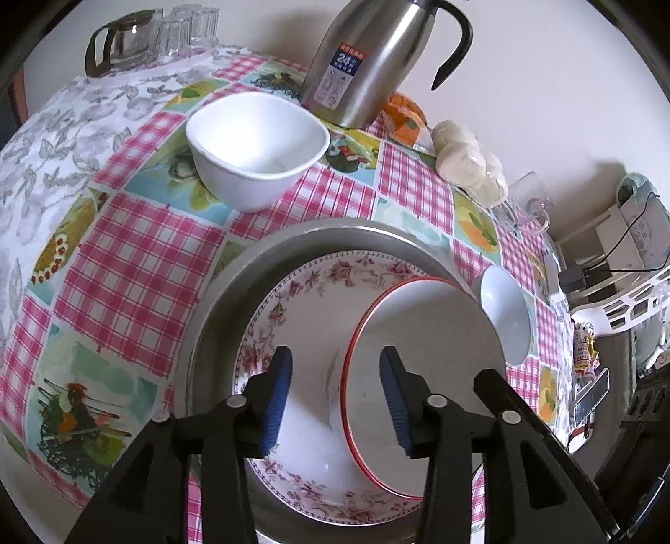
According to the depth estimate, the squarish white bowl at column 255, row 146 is 22.1 centimeters from the camera.
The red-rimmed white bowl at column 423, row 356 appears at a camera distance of 15.5 centimeters.
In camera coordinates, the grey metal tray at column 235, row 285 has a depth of 12.7 centimeters.
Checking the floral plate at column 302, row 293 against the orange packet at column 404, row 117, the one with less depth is the floral plate.
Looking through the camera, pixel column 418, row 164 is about 34.3 centimeters away.
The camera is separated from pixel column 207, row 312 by 11.5 centimeters.
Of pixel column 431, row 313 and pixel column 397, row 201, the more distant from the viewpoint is pixel column 397, row 201.
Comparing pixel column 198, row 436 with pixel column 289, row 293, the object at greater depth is pixel column 289, row 293.
